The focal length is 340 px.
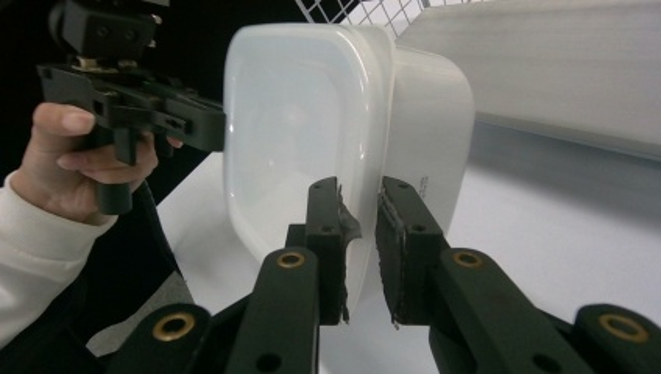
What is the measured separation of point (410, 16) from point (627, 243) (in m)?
0.378

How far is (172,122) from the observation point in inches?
7.74

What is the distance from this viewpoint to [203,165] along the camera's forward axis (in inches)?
20.67

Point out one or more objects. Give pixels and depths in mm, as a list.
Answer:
- container [298,117]: 134 mm

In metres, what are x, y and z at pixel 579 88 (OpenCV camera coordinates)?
(0.178, -0.070, 0.240)

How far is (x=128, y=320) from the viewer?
1.418 meters

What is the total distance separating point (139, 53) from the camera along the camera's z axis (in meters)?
0.236

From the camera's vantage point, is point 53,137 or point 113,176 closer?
point 53,137

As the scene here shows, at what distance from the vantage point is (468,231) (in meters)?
0.236

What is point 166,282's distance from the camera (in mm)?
1395

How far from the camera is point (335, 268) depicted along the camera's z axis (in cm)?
7.2

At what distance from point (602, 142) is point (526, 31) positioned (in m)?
0.145

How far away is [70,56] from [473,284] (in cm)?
27.0

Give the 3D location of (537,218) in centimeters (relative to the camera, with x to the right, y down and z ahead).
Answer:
(13.3, 2.1, 21.7)

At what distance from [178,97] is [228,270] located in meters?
0.194

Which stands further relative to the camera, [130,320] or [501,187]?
[130,320]

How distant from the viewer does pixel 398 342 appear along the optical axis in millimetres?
216

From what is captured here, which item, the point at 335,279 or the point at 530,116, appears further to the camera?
the point at 530,116
